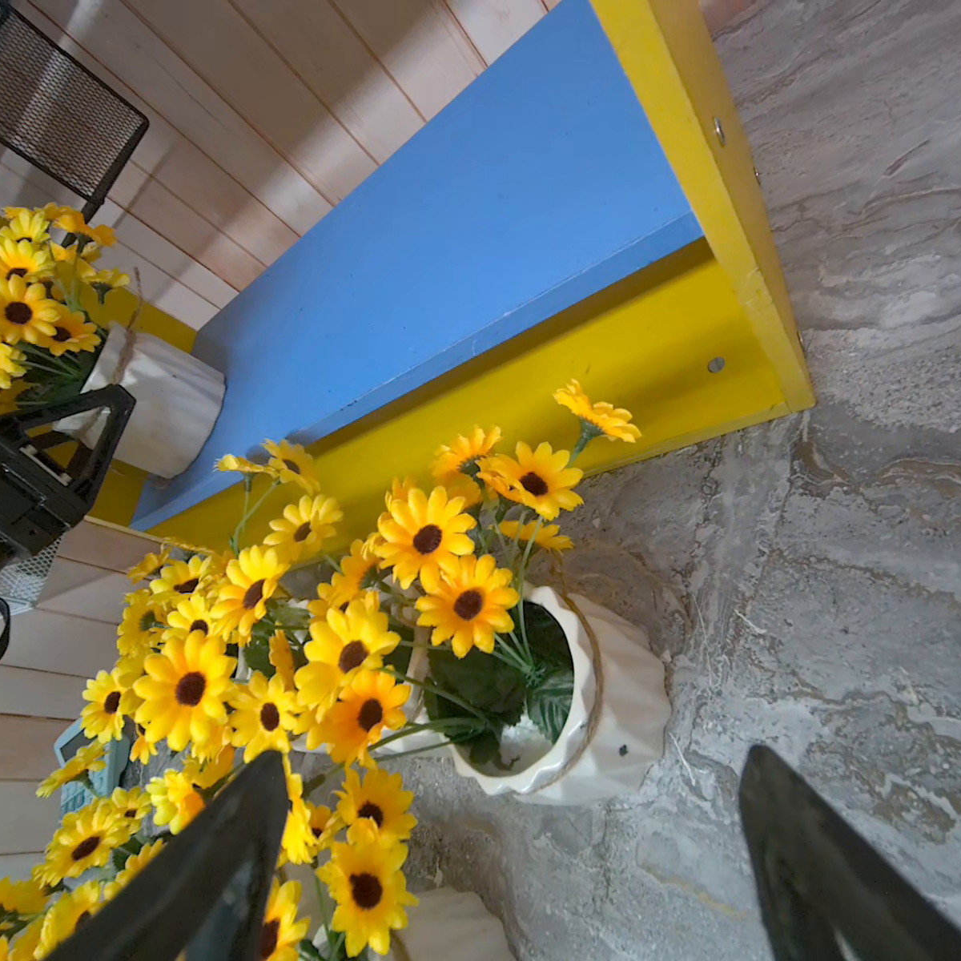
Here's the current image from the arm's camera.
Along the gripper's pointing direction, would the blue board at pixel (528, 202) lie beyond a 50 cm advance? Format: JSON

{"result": false}

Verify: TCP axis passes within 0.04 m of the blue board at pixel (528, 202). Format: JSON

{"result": false}

